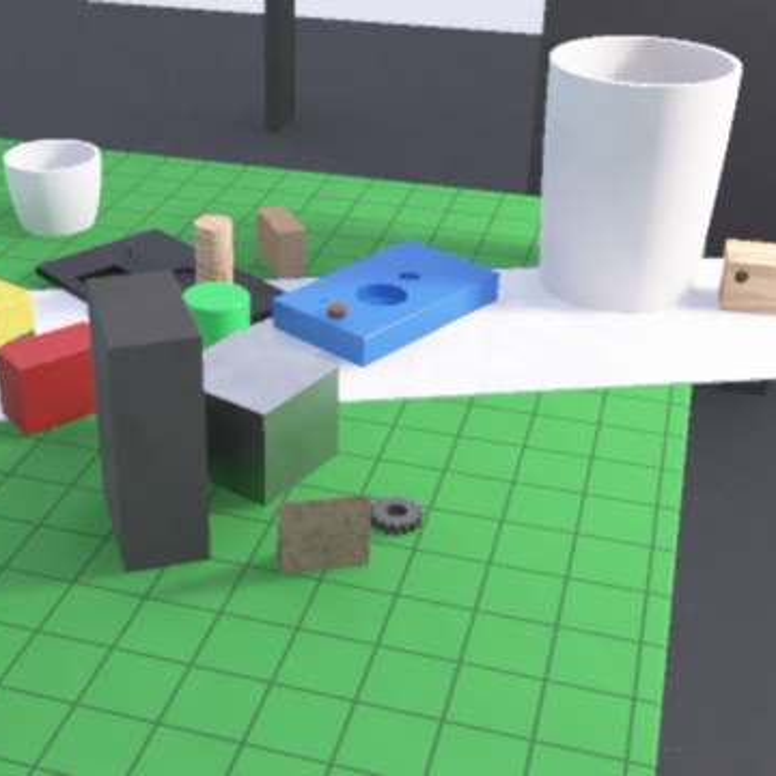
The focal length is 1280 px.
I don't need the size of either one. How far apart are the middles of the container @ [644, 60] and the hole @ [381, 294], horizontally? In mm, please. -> 211
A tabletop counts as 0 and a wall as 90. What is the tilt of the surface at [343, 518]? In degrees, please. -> 90
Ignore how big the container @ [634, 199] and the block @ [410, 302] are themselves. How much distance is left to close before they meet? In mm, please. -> 44
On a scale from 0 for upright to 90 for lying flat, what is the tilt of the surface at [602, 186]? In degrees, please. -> 3
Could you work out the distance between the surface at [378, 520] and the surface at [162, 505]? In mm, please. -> 131
